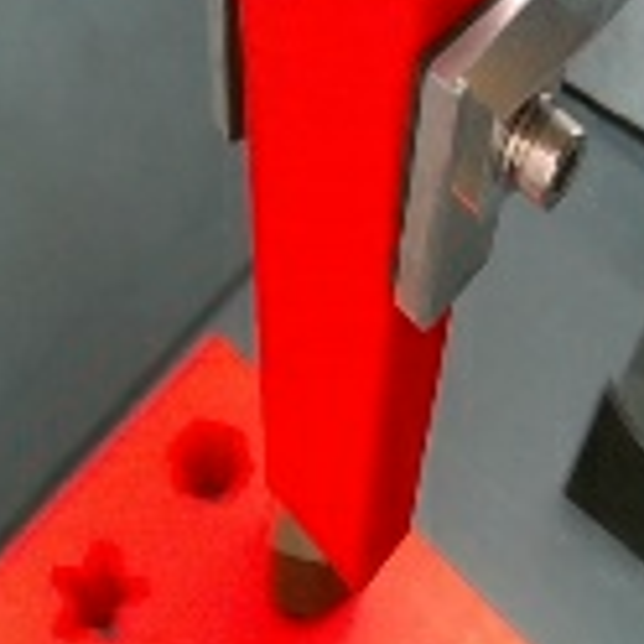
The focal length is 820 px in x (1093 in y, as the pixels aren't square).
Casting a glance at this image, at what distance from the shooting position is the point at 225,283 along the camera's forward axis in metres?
0.497

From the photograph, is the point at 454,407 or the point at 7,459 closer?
the point at 7,459

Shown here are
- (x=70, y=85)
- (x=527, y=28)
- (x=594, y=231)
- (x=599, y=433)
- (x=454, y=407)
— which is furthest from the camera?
(x=594, y=231)

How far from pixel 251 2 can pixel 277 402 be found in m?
0.092

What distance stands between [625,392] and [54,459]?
321 mm

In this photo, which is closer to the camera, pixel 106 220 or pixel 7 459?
pixel 7 459

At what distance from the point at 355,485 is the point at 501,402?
285 millimetres

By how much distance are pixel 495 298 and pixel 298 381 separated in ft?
1.094

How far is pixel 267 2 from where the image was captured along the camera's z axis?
139 millimetres

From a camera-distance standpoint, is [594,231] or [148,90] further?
[594,231]

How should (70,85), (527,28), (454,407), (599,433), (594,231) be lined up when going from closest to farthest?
(527,28) < (599,433) < (70,85) < (454,407) < (594,231)

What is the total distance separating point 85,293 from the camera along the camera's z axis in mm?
443

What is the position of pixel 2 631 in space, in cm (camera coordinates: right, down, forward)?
(-13.9, 10.1, 34.6)

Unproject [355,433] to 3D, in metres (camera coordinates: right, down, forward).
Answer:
(0.008, 0.020, 0.195)

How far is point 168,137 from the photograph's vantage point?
475 mm

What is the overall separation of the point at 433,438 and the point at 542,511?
6.5cm

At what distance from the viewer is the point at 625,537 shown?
1.410 feet

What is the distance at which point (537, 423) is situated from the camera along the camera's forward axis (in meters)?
0.469

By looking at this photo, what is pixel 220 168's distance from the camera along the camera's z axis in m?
0.496

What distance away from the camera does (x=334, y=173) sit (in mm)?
151

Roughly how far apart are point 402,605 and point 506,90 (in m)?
0.274

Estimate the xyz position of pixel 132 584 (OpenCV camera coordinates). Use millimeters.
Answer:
(-86, 89, 365)

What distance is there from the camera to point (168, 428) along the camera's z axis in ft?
1.306
